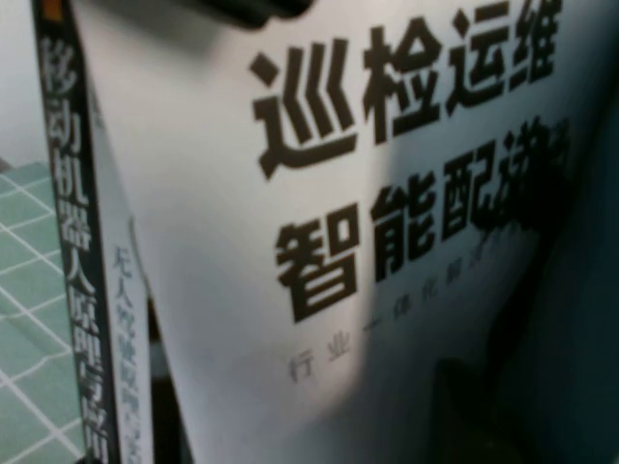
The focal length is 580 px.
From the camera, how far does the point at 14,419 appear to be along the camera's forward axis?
1.068 feet

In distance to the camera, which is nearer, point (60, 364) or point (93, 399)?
point (93, 399)

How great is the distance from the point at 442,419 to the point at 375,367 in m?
0.02

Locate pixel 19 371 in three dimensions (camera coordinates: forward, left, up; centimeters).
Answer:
(35.9, 17.2, -8.1)

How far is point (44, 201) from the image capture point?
1.771 ft

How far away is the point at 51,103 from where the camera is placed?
10.4 cm

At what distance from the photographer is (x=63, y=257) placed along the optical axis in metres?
0.12

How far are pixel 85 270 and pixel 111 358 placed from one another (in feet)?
0.07

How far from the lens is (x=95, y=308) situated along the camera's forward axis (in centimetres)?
12.5

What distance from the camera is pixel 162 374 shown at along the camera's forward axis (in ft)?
0.40

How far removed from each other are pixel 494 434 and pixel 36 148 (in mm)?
629

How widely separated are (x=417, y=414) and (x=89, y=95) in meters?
0.08

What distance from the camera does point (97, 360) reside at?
13.2cm

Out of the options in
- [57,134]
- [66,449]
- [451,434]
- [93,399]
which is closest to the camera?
[451,434]

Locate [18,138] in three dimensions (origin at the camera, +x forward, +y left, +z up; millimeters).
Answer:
(612, 294, 105)

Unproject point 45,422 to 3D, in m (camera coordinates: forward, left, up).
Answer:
(0.327, 0.142, -0.102)

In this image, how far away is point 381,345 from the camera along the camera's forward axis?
0.332 ft

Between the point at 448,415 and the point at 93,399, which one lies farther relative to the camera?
the point at 93,399

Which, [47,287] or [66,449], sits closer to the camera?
[66,449]

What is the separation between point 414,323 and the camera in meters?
0.10

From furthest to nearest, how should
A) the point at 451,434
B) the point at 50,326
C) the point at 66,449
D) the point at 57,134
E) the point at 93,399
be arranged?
the point at 50,326, the point at 66,449, the point at 93,399, the point at 57,134, the point at 451,434
